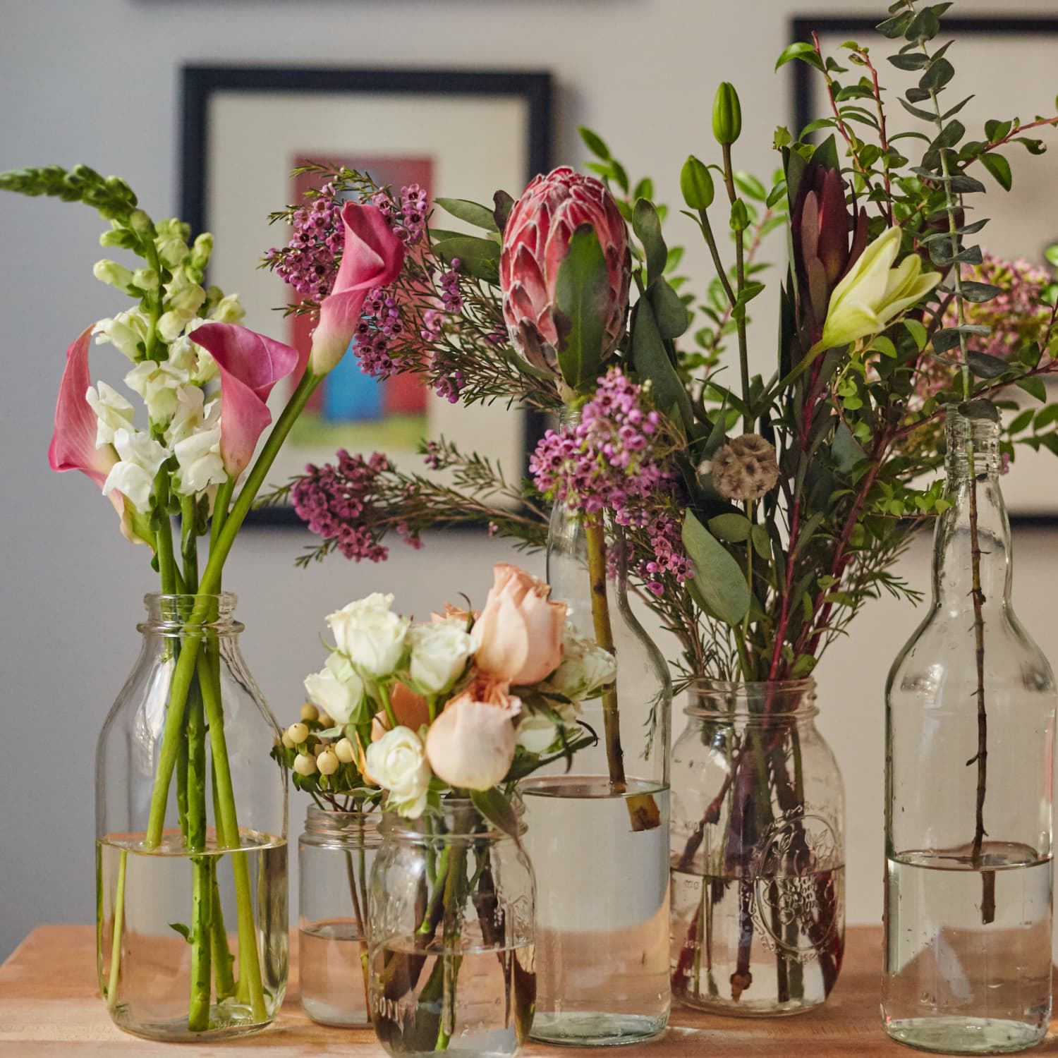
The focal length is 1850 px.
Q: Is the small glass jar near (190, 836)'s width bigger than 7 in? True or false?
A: False
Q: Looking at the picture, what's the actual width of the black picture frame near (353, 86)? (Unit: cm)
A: 28.9 cm
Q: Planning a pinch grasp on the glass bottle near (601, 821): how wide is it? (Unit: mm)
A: 65 mm
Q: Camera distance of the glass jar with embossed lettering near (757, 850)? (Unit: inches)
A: 35.6 in
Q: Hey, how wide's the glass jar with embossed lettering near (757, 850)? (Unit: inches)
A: 3.3 in
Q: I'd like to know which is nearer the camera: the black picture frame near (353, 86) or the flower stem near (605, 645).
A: The flower stem
